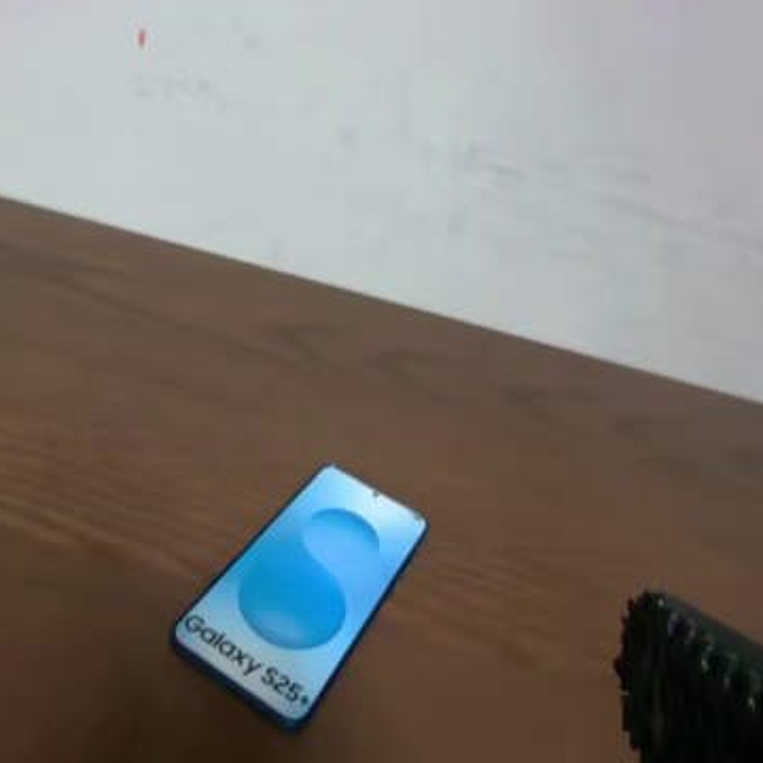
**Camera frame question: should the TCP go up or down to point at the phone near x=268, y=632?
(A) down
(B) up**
A

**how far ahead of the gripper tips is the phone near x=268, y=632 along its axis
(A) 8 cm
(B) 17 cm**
B

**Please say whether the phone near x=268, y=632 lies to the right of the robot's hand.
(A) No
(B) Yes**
A

